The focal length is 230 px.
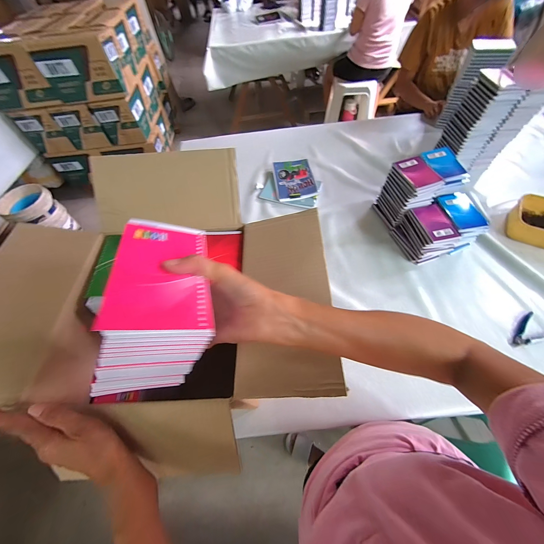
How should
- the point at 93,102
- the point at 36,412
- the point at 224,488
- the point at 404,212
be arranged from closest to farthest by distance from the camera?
the point at 36,412 → the point at 404,212 → the point at 224,488 → the point at 93,102

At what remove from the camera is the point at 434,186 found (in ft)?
2.21

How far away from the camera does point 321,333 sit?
0.780ft

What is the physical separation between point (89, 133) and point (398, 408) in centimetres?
281.9

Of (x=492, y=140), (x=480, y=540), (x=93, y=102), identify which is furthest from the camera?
(x=93, y=102)

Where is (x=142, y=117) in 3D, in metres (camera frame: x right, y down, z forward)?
(-1.130, -1.353, 2.026)

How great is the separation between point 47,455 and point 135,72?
2.83 meters

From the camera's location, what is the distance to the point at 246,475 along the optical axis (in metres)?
1.15

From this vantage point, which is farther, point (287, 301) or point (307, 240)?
point (307, 240)

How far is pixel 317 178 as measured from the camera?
39.00 inches

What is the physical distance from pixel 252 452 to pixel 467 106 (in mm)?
1763

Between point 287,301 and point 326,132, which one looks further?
point 326,132

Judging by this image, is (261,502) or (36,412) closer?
(36,412)

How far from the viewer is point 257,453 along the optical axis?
1175mm

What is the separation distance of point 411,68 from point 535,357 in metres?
1.51

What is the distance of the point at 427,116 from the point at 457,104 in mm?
412

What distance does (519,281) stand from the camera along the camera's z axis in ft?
2.25

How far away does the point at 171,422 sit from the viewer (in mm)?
303

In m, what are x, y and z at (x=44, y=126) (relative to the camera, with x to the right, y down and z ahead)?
(-1.912, -1.221, 1.945)

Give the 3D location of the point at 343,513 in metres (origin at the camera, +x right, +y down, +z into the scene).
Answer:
(0.076, 0.256, 0.246)

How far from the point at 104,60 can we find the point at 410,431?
8.397ft

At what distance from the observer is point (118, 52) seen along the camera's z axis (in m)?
1.74

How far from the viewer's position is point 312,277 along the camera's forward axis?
352mm
